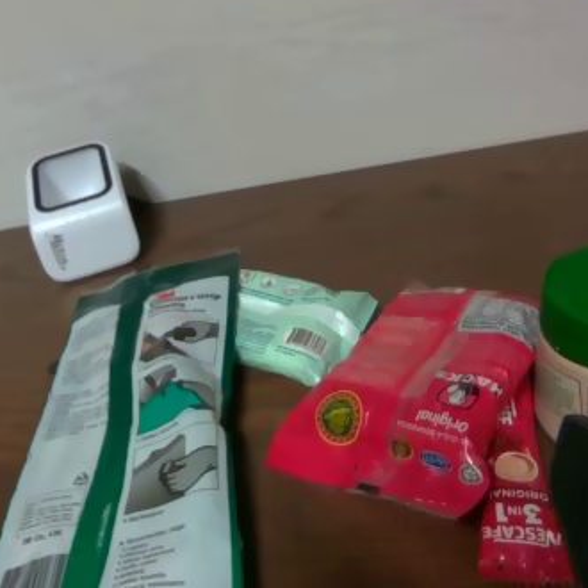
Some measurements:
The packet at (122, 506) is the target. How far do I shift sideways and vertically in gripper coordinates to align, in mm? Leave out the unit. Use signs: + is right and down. -63, +152
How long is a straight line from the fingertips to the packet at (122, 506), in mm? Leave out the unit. 212
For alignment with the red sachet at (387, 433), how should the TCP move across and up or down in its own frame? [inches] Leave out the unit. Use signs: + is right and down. +2.5, +4.4
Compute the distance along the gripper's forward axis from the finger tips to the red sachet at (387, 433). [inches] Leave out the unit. 5.6
